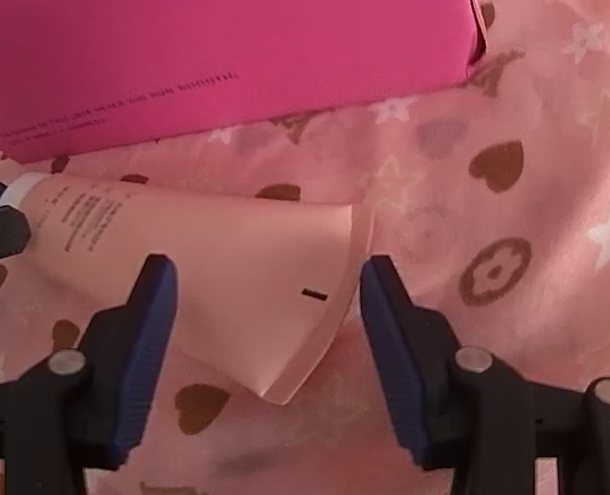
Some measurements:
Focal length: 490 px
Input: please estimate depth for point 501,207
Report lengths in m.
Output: 0.139
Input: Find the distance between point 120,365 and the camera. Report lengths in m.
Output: 0.080
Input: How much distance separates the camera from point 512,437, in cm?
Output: 6.5
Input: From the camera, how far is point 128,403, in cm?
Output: 7.7
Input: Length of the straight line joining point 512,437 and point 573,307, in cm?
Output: 6.4
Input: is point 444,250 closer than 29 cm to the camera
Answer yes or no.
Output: Yes.
